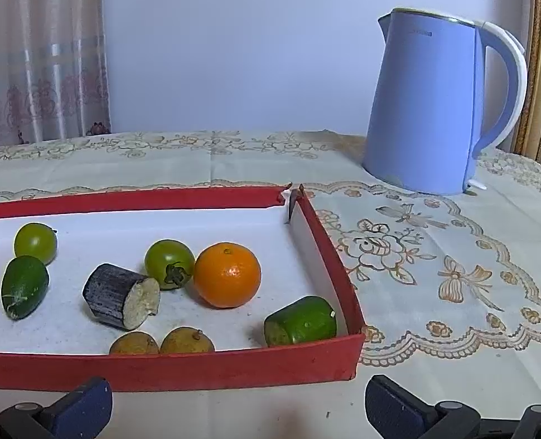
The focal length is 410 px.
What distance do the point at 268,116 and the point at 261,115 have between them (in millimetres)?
21

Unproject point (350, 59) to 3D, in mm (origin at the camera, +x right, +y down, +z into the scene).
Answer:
(210, -422, 1021)

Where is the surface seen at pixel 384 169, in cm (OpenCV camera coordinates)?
(14.2, -6.5, 50.8)

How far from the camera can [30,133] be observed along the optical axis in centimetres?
105.9

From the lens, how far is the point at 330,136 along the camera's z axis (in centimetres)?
67.3

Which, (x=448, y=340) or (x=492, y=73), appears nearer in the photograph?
(x=448, y=340)

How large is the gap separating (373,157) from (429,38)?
171 mm

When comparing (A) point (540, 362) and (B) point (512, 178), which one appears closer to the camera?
(A) point (540, 362)

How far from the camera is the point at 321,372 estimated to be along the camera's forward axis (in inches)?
8.02

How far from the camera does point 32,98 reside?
103.1 cm

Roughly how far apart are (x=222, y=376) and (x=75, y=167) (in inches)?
15.81

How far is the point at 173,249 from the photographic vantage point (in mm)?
265

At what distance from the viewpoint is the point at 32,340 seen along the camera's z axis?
8.48 inches

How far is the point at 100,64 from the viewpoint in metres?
1.207

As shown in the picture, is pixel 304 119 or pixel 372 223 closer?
pixel 372 223

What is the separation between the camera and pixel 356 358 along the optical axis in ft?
0.669

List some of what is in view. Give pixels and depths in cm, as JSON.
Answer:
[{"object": "tray", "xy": [131, 369], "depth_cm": 17.8}]

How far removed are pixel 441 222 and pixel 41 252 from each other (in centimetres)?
37.2
